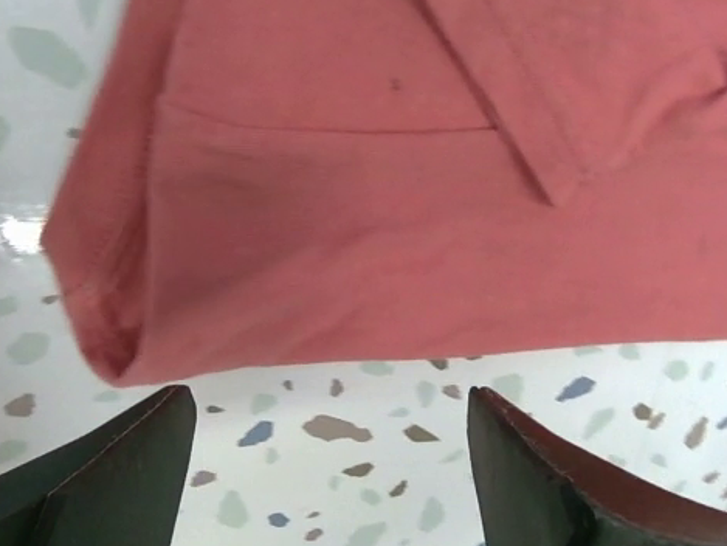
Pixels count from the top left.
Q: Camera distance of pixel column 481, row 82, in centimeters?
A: 21 cm
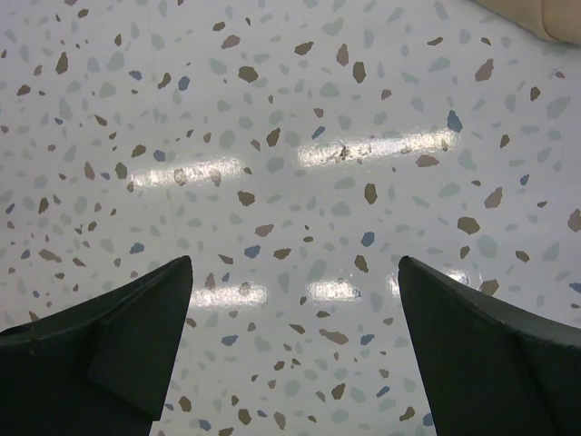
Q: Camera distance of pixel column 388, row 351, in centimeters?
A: 36 cm
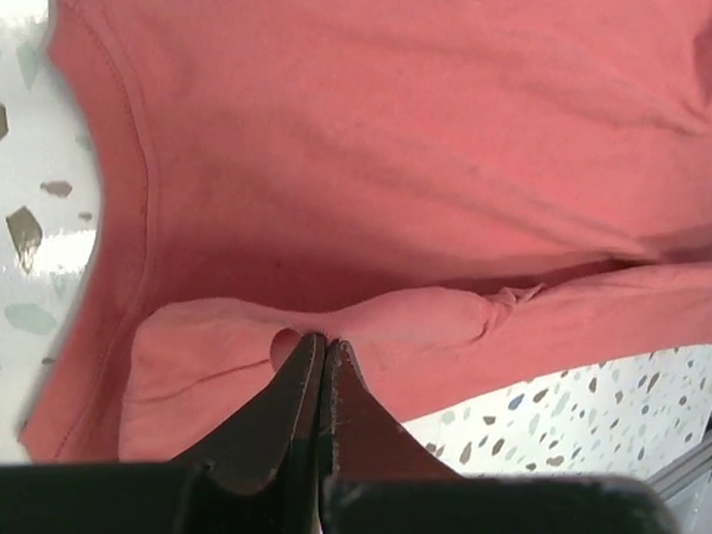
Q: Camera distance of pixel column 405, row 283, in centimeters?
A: 35 cm
